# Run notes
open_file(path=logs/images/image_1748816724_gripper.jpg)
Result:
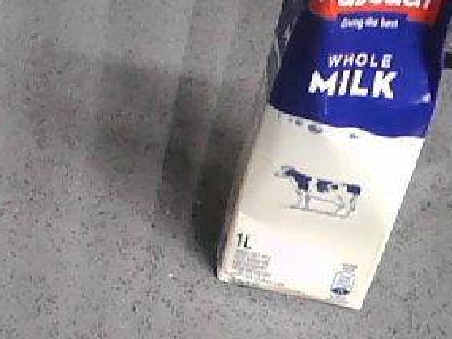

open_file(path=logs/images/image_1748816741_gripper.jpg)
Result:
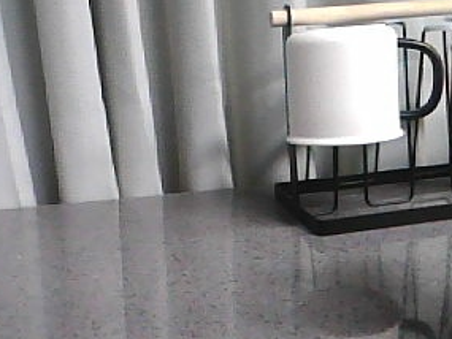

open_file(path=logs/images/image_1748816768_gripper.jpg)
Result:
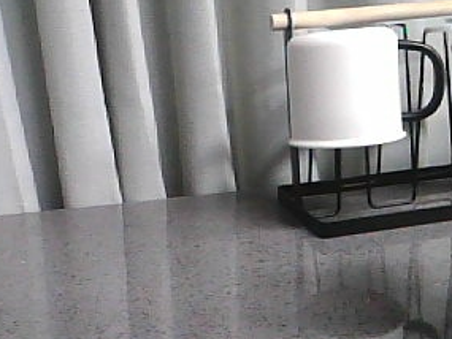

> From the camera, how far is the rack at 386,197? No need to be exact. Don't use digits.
twenty-eight inches
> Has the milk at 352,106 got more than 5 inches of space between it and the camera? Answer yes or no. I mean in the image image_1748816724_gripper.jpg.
yes
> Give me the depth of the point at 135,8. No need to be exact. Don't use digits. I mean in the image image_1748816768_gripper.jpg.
thirty inches
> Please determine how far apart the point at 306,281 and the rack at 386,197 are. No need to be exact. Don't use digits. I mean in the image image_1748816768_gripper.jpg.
eight inches
